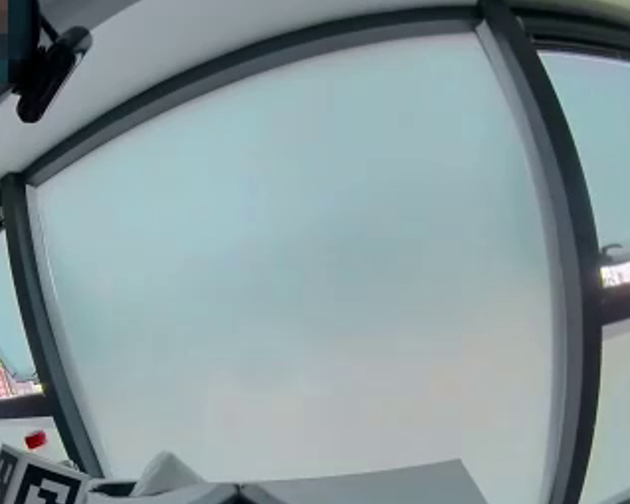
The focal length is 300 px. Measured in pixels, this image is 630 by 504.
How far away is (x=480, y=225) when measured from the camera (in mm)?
807

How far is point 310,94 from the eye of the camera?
857mm

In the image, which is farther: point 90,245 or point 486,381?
point 90,245

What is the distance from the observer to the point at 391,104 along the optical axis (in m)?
0.845

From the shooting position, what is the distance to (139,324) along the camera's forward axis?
2.684 ft

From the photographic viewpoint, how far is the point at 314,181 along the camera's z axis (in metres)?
0.835

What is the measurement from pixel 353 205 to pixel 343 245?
0.108 m

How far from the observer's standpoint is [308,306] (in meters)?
0.806

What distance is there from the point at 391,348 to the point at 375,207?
37.4 cm

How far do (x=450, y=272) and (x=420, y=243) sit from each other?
0.111m

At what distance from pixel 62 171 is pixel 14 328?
755mm

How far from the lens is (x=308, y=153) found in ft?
2.761

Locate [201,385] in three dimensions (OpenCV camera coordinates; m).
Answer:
(-0.340, 0.401, 0.796)

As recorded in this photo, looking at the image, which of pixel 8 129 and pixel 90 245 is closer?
pixel 8 129

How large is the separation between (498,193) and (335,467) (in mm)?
909

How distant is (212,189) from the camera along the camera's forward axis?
2.770 ft

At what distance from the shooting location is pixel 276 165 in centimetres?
84.3

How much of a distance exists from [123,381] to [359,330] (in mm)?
796

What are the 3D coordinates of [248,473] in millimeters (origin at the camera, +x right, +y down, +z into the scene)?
(-187, 702, 768)

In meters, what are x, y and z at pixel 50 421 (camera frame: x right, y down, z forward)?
(-1.033, 0.625, 0.750)
